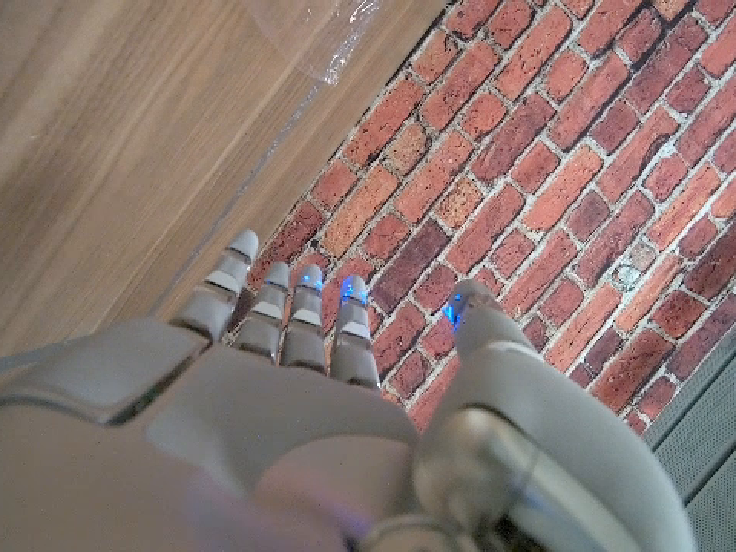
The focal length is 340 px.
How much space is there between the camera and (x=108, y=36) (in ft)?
0.527

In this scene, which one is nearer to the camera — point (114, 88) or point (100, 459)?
point (100, 459)

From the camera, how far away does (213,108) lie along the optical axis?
0.264m

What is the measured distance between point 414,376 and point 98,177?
590 millimetres

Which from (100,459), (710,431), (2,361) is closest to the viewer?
(100,459)

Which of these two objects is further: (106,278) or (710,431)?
(710,431)

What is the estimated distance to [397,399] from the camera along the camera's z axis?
67.5 cm

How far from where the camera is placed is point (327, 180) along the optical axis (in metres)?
0.662

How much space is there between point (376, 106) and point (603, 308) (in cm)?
57.8

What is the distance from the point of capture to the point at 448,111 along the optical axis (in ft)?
2.217

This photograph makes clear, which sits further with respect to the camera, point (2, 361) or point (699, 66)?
point (699, 66)

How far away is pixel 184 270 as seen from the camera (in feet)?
1.346

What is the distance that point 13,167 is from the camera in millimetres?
157

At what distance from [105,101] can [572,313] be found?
0.777 meters

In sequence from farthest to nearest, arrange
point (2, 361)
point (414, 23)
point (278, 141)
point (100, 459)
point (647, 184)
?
point (647, 184) > point (414, 23) > point (278, 141) > point (2, 361) > point (100, 459)

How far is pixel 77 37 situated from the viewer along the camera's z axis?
0.488 feet

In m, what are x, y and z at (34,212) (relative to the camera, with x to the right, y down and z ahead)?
(-0.192, -0.034, 0.182)

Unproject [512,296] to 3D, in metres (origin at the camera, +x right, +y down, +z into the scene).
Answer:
(0.280, 0.039, 0.693)

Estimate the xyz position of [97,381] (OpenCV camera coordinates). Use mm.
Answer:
(-47, 17, 55)

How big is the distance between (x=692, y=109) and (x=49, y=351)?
106.0cm

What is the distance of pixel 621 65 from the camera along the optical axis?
0.702 m

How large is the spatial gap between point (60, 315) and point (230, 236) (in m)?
0.236

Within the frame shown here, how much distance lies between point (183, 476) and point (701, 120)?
993 millimetres
